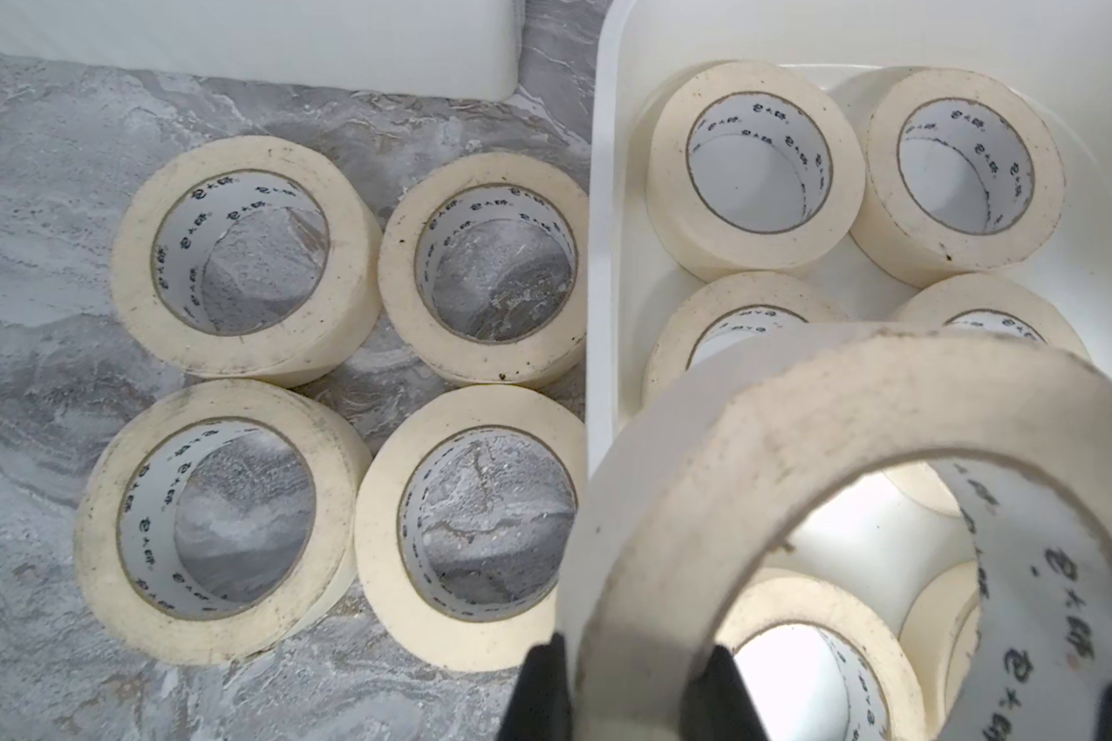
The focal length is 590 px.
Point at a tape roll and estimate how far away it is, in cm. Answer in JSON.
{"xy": [224, 180], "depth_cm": 29.1}
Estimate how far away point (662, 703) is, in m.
0.073
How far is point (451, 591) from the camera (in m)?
0.286
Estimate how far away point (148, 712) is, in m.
0.263
